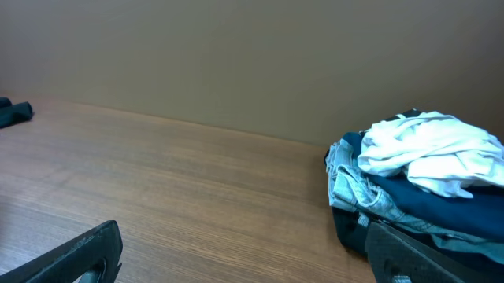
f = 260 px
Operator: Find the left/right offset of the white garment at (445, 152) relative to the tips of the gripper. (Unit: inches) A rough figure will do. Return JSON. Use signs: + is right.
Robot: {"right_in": 10}
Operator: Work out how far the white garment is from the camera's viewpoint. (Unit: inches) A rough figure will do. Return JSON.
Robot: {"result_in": 13}
